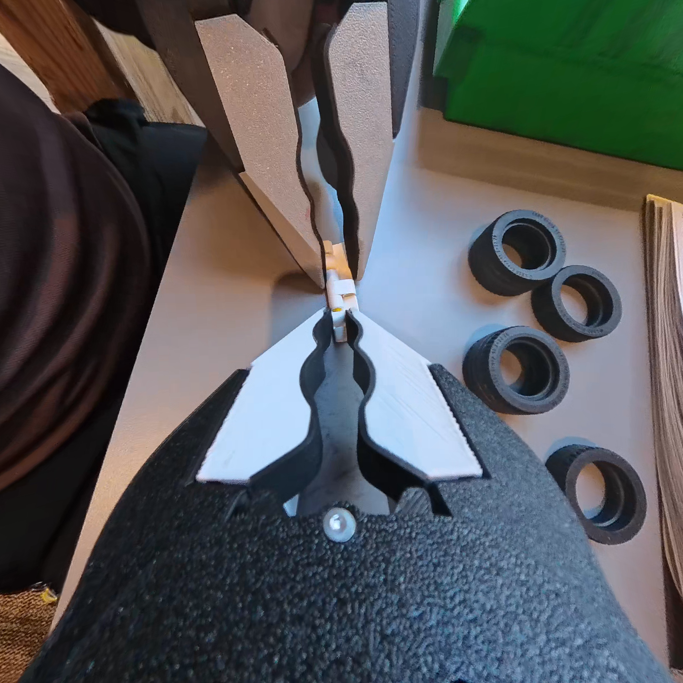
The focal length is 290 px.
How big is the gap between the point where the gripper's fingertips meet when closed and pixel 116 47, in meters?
0.732

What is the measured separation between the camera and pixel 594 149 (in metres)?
0.196

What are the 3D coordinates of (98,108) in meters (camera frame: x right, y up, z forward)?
(-0.233, 0.224, 0.275)

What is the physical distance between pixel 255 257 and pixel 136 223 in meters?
0.161

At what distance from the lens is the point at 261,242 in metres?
0.161

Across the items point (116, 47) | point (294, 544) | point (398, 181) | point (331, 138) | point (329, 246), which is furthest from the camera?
point (116, 47)

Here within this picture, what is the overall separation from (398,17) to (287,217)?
80 mm

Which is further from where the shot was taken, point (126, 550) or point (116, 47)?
point (116, 47)

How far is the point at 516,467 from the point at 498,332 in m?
0.093

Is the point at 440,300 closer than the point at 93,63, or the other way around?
the point at 440,300

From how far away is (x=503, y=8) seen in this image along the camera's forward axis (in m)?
0.131

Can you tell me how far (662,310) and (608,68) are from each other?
0.135 m

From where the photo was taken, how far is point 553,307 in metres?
0.155

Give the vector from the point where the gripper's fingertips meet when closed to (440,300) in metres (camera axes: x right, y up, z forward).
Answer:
(0.057, 0.010, 0.011)

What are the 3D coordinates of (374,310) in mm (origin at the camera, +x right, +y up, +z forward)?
(18, 17, 159)

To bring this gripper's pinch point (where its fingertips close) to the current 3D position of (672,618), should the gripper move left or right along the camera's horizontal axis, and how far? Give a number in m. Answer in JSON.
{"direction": "right", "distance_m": 0.161}

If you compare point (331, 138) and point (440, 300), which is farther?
point (440, 300)

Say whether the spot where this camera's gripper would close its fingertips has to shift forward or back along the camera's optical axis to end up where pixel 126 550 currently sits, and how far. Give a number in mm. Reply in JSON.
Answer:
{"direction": "back", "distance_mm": 101}

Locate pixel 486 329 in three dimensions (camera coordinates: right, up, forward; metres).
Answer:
(0.083, 0.007, 0.163)

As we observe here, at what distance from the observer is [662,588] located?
0.466 ft

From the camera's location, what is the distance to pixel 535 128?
7.36 inches

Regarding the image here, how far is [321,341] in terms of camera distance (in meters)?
0.118

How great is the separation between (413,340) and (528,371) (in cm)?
6.4

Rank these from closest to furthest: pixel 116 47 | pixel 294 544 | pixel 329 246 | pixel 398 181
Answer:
pixel 294 544
pixel 329 246
pixel 398 181
pixel 116 47

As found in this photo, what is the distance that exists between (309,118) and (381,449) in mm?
204

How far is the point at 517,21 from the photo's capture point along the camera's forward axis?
0.135m

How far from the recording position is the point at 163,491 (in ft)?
0.198
